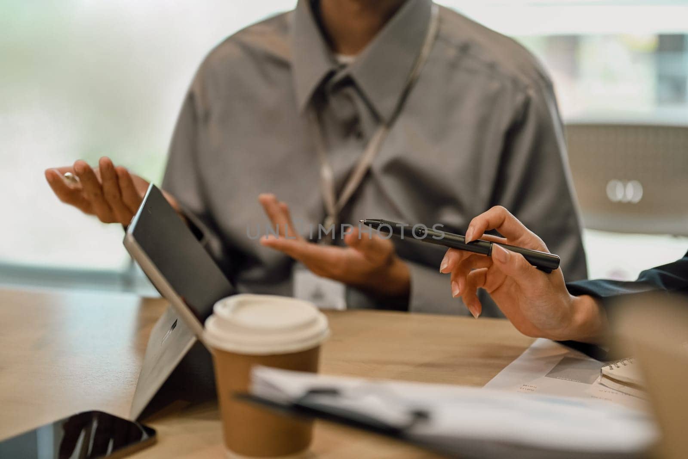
Could you check which is nearer to the camera, the digital tablet at (177, 288) or the spot at pixel (341, 262)?
Answer: the digital tablet at (177, 288)
Could you check which is nearer to the camera, the spot at pixel (670, 387) or the black pen at (460, 242)?
Answer: the spot at pixel (670, 387)
Could you check which is nearer to the camera, the spiral notebook at (623, 377) or the spot at pixel (305, 336)?
Answer: the spot at pixel (305, 336)
How much distance separates the camera from the spot at pixel (306, 352)? Report lengths in centimetres.
Answer: 59.2 cm
distance the black pen at (460, 242) and the digital tablet at (177, 288)
Report lengths in centimetres.
Answer: 22.5 cm
